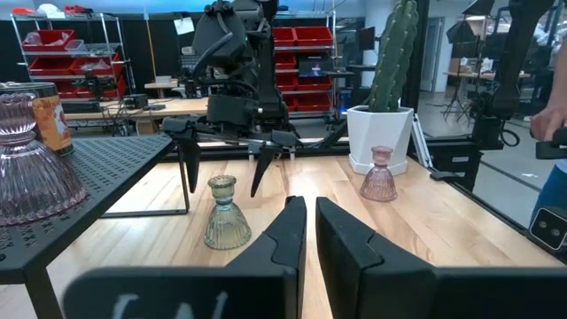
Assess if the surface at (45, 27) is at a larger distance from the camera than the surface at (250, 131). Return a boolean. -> True
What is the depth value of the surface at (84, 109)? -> 2.046 meters
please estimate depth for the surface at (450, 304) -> 0.035 meters
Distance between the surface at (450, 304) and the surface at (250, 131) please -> 0.383 meters
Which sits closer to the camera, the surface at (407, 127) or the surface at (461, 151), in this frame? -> The surface at (407, 127)
